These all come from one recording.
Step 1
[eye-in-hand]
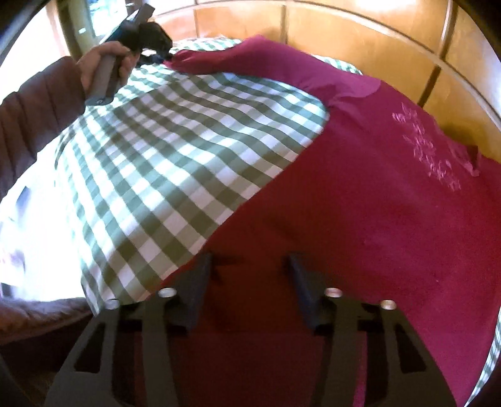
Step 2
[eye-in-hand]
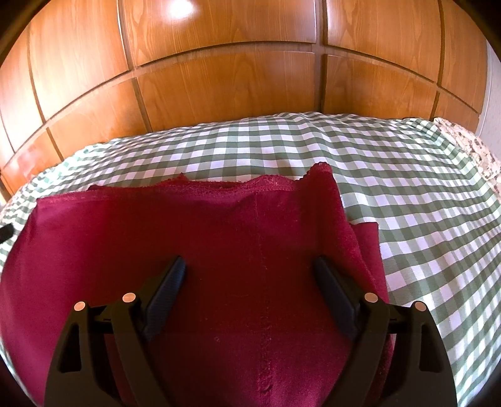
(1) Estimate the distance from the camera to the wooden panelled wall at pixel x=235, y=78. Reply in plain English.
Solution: Around 32.9 cm.
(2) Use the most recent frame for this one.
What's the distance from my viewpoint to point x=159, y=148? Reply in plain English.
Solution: The depth is 26.2 cm.
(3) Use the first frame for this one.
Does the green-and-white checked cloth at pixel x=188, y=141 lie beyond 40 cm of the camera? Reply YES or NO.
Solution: NO
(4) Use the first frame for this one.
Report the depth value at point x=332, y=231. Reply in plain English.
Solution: It's roughly 13.8 cm from the lens.
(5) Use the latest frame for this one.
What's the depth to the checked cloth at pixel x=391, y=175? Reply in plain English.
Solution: 19.7 cm.
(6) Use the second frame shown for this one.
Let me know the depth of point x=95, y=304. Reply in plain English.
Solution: It's roughly 9.0 cm from the lens.
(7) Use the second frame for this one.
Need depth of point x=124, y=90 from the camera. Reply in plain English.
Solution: I'd estimate 31.0 cm.
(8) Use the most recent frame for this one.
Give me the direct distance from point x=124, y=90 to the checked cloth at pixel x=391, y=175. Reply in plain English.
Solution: Close to 54.0 cm.
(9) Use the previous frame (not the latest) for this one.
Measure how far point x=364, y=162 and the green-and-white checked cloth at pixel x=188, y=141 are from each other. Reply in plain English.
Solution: Around 18.2 cm.
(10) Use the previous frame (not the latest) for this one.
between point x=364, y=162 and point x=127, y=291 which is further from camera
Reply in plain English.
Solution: Point x=364, y=162 is farther.
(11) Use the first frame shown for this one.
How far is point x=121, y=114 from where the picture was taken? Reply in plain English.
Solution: Point x=121, y=114 sits about 22.0 cm away.
